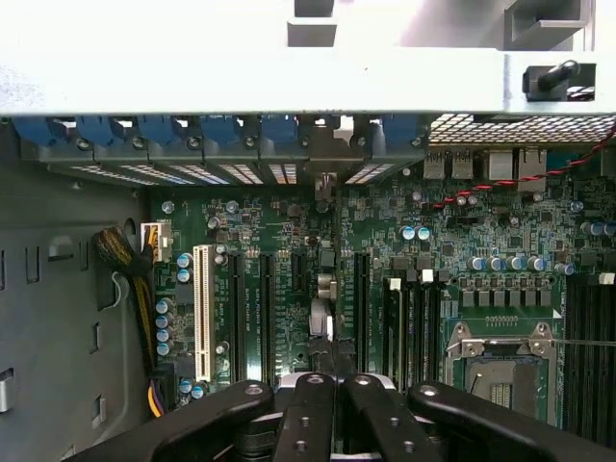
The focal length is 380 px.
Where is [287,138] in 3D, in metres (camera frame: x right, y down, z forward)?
(-0.007, -0.034, 0.131)

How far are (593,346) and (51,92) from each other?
0.322 meters

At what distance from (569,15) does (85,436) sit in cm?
36.0

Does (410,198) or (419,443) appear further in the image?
(410,198)

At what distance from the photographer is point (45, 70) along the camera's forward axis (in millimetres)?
94

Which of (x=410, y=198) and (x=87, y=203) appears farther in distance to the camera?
(x=410, y=198)

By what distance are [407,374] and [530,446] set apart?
0.180 metres

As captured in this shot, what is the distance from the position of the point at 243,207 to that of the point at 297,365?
110 millimetres

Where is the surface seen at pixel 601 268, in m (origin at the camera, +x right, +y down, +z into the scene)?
(0.196, 0.022, 0.250)

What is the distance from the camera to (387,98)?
0.319 feet

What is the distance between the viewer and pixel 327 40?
238 mm

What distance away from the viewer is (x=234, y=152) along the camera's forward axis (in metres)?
0.138

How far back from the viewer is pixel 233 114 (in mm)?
98

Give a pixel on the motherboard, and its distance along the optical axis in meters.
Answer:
[289,231], 0.248 meters

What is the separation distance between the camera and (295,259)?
237mm

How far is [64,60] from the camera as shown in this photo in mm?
94

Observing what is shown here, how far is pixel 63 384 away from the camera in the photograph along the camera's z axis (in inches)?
6.47

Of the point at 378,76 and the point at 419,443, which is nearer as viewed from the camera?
the point at 419,443
